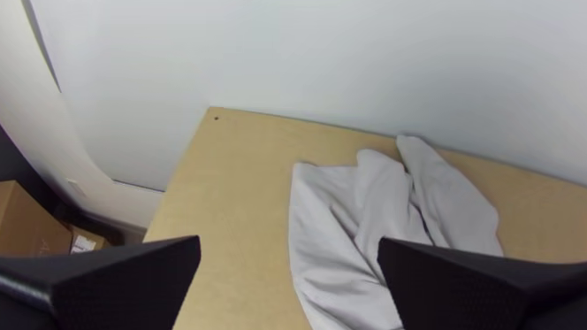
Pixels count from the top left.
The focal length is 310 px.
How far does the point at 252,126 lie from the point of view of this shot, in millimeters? 493 mm
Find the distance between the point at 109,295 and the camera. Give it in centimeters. 5.1 cm
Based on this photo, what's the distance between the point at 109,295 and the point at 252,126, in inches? 17.8 in
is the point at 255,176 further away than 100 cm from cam no
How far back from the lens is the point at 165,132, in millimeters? 606 mm
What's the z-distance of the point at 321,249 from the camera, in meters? 0.361 m
